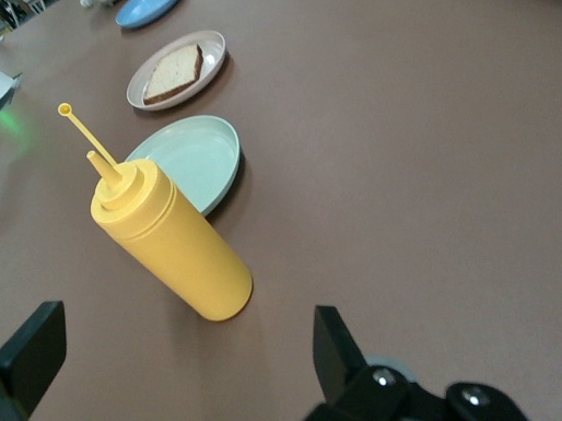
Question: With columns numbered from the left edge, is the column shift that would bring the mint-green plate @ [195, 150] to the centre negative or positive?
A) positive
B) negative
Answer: A

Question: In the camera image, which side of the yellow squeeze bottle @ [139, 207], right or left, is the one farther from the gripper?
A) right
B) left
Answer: B

